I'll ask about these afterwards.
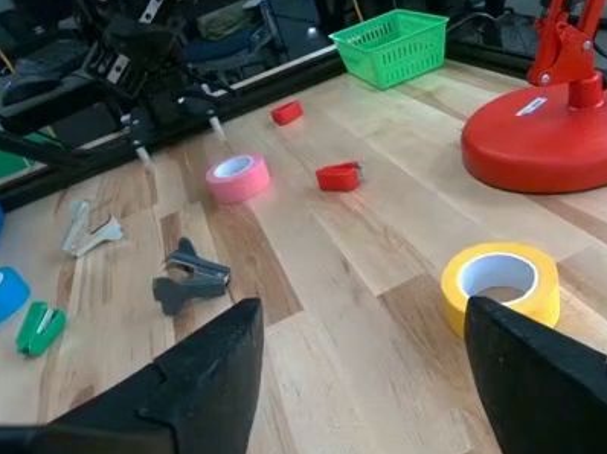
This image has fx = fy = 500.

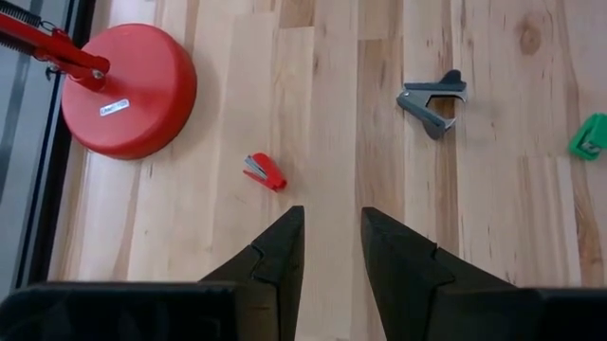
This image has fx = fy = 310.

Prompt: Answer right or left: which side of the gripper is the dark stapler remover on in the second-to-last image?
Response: left

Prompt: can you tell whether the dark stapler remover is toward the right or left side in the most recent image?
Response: right

